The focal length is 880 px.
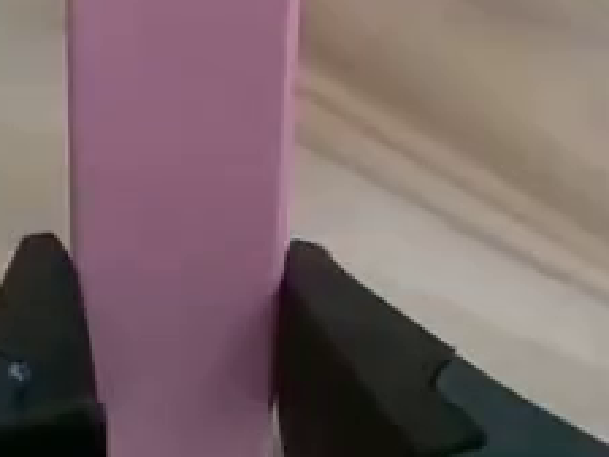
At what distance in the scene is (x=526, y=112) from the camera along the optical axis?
15.3 cm

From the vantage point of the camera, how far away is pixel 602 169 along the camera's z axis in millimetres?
159

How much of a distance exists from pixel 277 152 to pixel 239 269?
0.54 inches

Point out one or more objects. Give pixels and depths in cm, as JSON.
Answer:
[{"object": "pink block", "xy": [182, 133], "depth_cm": 9.1}]

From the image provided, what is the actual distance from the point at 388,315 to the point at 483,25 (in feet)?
0.245

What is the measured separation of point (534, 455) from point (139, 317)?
36 mm

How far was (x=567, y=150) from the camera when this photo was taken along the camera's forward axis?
0.157 metres

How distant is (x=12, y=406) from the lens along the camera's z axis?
0.064 meters

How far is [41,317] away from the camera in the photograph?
0.268ft

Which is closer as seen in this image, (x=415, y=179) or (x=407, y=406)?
(x=407, y=406)

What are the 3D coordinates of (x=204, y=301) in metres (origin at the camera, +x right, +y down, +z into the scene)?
(-0.011, 0.008, 0.098)

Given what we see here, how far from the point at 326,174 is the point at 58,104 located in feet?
0.154

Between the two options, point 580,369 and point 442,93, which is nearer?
point 442,93

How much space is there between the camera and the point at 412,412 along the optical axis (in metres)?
0.070

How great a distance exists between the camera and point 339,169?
15.2cm

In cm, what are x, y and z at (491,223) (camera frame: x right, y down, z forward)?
(3.1, -0.1, 16.0)

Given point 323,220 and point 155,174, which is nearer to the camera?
point 155,174

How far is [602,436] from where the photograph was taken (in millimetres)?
181
